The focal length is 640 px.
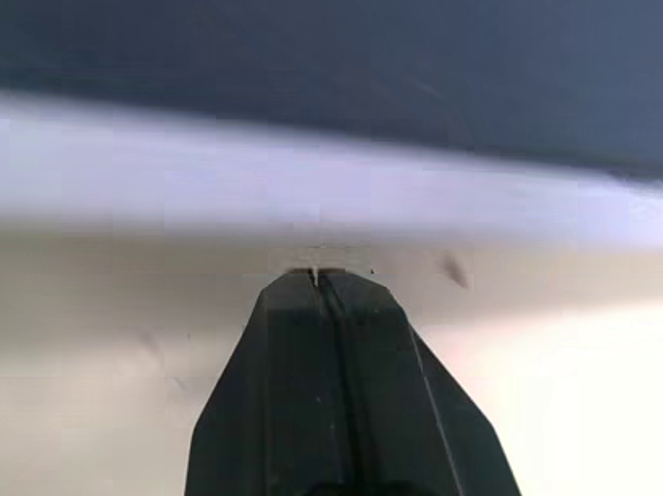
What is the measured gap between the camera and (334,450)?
0.063 m

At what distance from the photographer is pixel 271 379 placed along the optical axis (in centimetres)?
6.8

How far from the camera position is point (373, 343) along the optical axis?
7.4cm

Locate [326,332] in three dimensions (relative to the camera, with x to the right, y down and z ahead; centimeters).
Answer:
(-0.1, 1.0, 7.6)

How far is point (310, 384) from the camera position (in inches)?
2.72

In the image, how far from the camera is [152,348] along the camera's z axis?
0.315 ft

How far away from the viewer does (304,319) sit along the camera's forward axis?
3.09 inches

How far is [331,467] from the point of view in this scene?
0.061 metres

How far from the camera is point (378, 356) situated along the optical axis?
7.3 centimetres

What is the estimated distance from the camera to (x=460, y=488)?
6.2 cm
